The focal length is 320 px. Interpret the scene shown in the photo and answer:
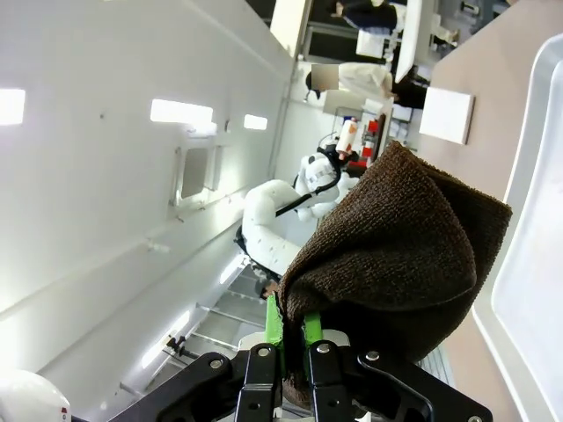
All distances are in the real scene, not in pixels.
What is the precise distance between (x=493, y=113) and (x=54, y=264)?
2.125 metres

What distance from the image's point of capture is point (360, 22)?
3.496m

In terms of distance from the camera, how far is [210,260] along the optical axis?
3.901 m

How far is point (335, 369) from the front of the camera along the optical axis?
95 mm

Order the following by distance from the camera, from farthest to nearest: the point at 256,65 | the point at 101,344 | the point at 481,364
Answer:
the point at 256,65, the point at 101,344, the point at 481,364

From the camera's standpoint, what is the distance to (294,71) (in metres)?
5.529

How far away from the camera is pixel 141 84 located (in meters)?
2.025

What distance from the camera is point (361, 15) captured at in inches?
132.47

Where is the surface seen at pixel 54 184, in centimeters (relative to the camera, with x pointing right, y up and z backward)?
(-129.1, 18.3, -150.3)

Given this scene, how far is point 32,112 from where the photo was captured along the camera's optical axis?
4.058 feet

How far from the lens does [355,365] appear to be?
4.01 inches

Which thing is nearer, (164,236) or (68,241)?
(68,241)

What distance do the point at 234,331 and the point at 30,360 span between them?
8.616ft

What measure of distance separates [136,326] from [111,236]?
3.181ft

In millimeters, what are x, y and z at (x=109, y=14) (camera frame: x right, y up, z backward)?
(-1061, 1247, -1502)

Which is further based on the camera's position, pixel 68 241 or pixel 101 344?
pixel 101 344

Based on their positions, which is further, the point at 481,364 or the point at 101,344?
the point at 101,344

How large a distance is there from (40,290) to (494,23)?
2.259m

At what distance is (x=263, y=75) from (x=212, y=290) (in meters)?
2.990

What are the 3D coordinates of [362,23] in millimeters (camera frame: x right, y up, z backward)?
(1033, 2454, -3491)

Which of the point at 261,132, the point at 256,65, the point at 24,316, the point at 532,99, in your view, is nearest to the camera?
the point at 532,99

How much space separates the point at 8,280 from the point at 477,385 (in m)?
1.953

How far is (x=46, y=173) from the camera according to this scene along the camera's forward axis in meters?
1.427
